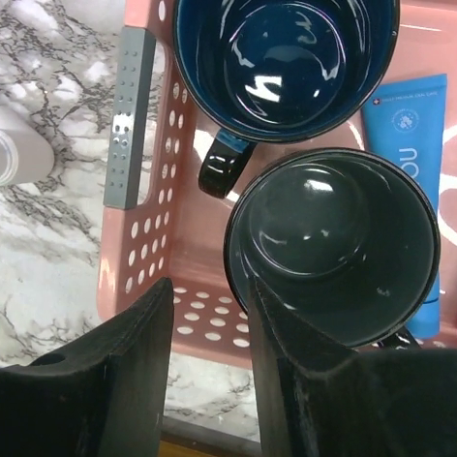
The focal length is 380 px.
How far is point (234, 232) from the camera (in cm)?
16.3
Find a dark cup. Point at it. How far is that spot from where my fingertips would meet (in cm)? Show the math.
Where the fingertips would meet: pixel (209, 285), depth ≈ 14.9 cm
Dark cup: pixel (334, 228), depth ≈ 23.1 cm
Ahead = object depth − fingertip depth = 23.1 − 14.9 = 8.2 cm
Right of the fingertips ≈ 7.3 cm
Down from the fingertips ≈ -2.4 cm
Total distance = √(ahead² + right² + down²) = √(8.2² + 7.3² + (-2.4)²) = 11.2 cm
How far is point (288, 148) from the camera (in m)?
0.239
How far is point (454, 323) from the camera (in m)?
0.241
